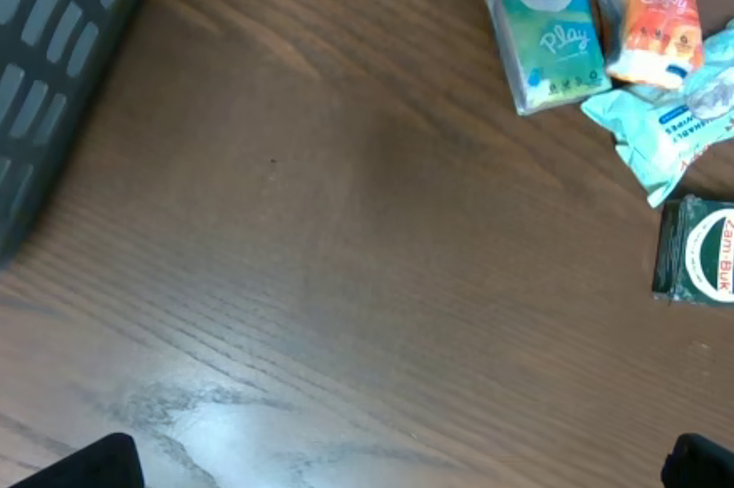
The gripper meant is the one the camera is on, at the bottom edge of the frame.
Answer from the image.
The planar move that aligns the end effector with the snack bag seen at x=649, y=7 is 5.4 inches to the right and 2.9 inches up.
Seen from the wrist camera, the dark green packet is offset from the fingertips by 7.5 inches to the right.
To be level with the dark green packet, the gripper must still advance 9.1 inches.
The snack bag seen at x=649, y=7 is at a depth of 11.5 inches.
